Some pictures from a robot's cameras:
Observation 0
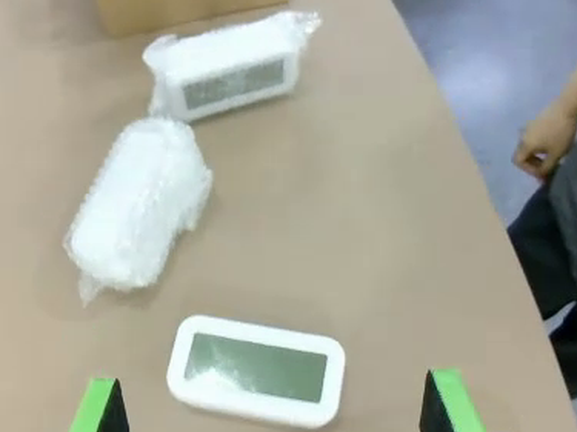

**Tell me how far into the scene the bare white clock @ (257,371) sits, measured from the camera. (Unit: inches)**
16.7 inches

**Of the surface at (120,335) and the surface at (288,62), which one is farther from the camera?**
the surface at (288,62)

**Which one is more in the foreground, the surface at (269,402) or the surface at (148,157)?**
the surface at (269,402)

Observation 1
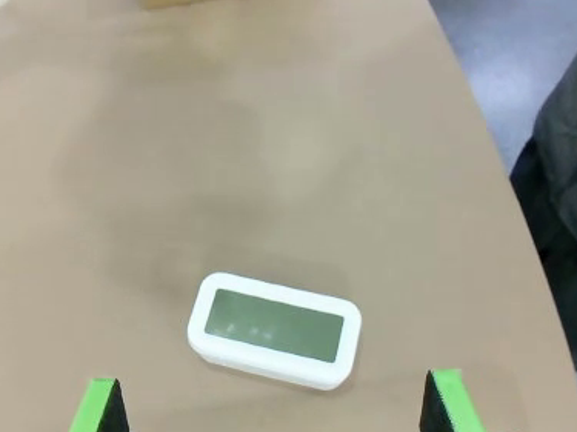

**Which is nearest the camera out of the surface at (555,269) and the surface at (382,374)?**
the surface at (382,374)

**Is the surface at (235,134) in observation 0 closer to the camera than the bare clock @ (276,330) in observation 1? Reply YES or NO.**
NO

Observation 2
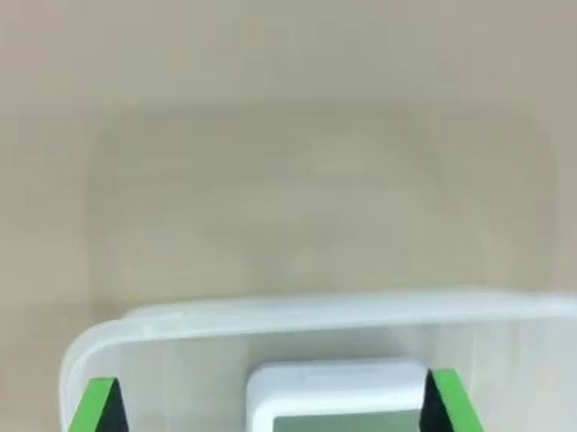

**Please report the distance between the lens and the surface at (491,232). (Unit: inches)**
15.6 inches

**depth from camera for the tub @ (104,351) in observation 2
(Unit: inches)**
10.6 inches

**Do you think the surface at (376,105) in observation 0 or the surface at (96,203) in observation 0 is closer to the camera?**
the surface at (96,203) in observation 0

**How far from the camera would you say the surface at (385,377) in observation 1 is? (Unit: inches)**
18.4 inches

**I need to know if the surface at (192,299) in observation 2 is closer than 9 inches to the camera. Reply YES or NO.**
NO

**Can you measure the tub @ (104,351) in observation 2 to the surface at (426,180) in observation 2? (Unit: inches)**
9.5 inches

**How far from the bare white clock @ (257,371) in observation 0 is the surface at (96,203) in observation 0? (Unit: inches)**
7.7 inches

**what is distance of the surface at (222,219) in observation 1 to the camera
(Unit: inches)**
21.3 inches

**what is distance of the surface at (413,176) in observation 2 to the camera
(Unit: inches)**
15.0 inches

